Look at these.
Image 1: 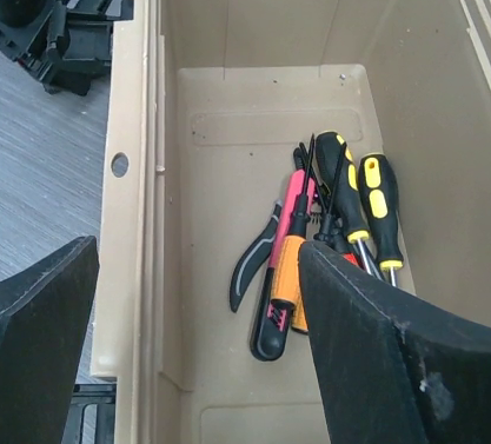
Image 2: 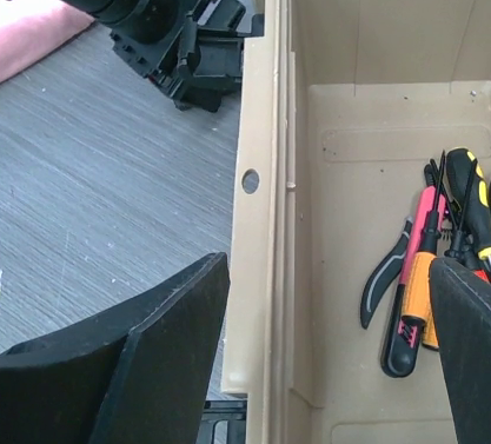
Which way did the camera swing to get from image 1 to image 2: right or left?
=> left
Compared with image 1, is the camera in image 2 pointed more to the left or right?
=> left
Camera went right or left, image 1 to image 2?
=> left
